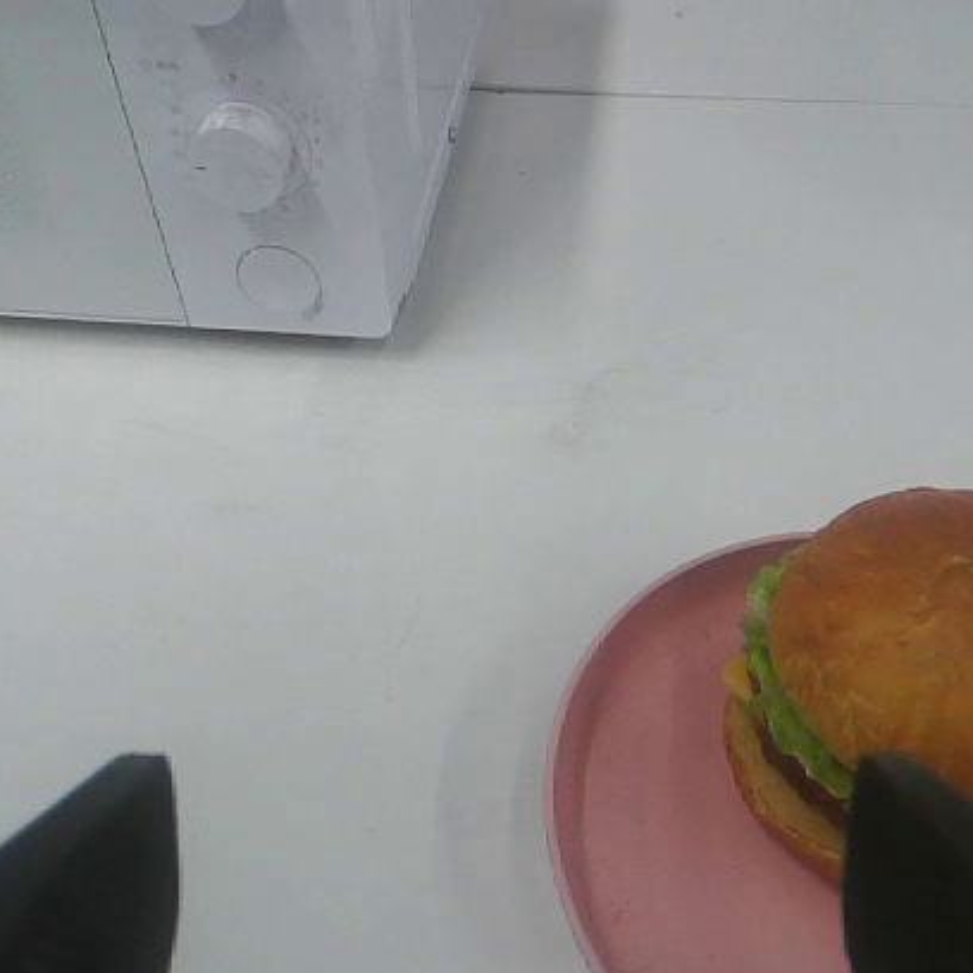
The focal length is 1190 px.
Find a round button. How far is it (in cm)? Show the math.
Location: (280, 280)
Edges: (239, 281), (320, 281)
Size in the image = 320 - 239 = 81 px
True size ≈ 3.5 cm
Distance = focal length · true size / size in the image = 1190 · 3.5 / 81 = 51.4 cm
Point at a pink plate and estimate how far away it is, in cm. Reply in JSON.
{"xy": [709, 931], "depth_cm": 35.4}
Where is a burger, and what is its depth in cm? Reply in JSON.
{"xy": [940, 630], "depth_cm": 29.9}
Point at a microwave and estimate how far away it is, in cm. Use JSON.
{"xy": [215, 165], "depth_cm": 45.1}
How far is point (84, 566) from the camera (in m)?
0.462
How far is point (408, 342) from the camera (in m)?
0.549
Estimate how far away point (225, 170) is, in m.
0.452
